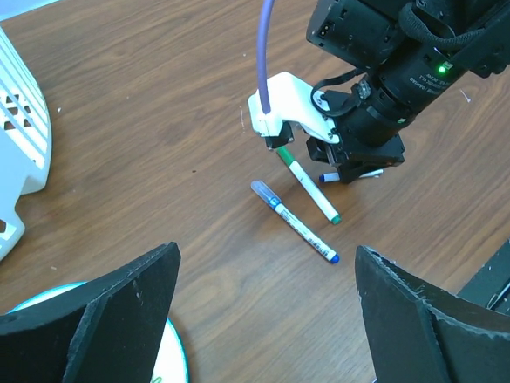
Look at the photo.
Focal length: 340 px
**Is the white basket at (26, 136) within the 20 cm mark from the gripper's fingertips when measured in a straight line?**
no

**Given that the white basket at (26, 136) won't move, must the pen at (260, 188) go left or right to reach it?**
left

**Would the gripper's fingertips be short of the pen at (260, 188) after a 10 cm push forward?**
yes

